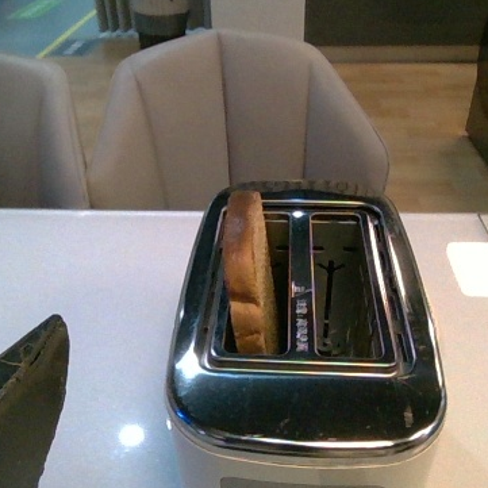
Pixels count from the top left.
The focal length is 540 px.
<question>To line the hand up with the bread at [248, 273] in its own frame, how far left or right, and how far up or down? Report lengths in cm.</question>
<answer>left: 0.7; down: 11.3</answer>
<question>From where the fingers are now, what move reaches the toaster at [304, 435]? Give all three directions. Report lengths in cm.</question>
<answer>right: 2.1; down: 15.1; forward: 9.5</answer>
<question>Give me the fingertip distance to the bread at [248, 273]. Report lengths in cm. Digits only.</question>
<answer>20.8</answer>
